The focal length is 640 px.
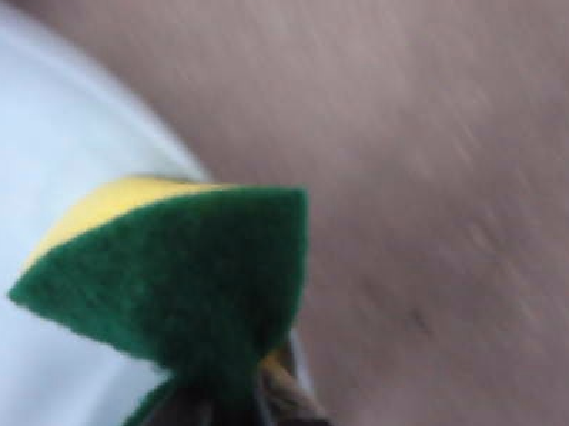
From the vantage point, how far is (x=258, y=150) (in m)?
0.290

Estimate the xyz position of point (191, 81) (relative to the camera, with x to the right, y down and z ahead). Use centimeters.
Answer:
(-4.2, -5.9, 29.1)

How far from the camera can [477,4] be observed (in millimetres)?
330

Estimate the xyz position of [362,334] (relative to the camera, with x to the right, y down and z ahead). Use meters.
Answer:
(0.033, 0.052, 0.275)

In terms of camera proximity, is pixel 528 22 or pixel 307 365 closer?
pixel 307 365

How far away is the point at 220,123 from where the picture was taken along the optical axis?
0.948 ft

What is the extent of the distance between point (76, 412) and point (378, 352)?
0.416 ft

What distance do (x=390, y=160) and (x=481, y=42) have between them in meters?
0.078

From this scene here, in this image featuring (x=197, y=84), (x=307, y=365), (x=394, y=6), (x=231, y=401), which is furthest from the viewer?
(x=394, y=6)

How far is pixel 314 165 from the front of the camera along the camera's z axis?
29.3cm

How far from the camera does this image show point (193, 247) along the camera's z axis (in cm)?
11.4

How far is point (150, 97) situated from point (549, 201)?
7.42 inches

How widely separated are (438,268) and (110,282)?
7.89 inches

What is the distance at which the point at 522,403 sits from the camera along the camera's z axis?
280 mm

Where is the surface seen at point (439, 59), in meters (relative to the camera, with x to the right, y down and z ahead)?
(0.073, -0.073, 0.318)

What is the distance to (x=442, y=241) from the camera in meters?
0.294

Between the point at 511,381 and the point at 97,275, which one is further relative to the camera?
the point at 511,381

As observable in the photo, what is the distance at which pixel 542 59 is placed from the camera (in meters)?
0.328

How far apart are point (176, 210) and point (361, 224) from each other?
0.599ft

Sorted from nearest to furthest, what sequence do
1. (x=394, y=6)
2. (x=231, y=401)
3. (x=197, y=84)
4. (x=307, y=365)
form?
1. (x=231, y=401)
2. (x=307, y=365)
3. (x=197, y=84)
4. (x=394, y=6)

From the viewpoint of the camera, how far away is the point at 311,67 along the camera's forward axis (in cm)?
30.5

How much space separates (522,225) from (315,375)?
0.390 feet

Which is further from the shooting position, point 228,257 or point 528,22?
point 528,22
